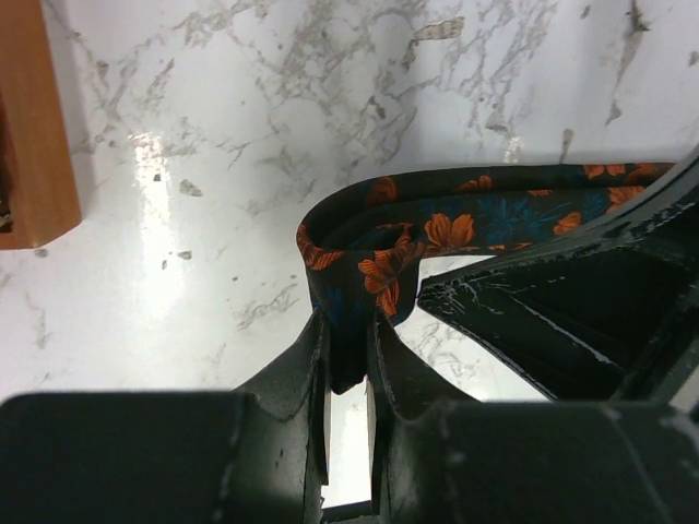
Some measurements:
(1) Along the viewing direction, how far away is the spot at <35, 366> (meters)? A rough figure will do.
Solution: 0.21
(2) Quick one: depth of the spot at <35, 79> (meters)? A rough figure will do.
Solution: 0.16
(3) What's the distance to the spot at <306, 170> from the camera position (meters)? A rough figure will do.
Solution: 0.22
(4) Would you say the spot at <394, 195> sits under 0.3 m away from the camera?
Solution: yes
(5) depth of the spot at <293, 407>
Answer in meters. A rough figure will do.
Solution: 0.07
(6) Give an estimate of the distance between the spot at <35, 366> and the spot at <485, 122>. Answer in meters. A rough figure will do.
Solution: 0.27
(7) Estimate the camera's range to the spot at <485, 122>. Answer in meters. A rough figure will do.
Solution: 0.24
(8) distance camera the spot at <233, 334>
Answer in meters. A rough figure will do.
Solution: 0.24
